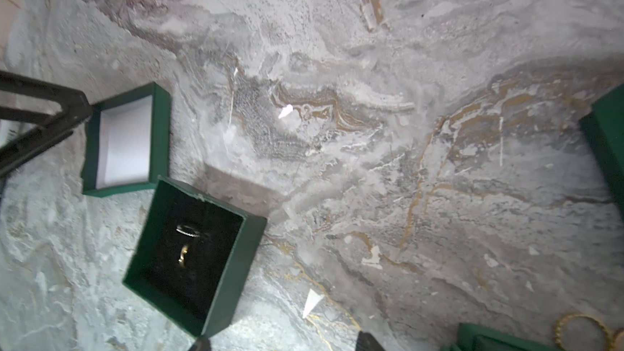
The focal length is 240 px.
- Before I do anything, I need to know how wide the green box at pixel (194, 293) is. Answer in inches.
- Approximately 3.4 in.
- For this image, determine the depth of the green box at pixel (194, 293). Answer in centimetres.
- 17.7 cm.
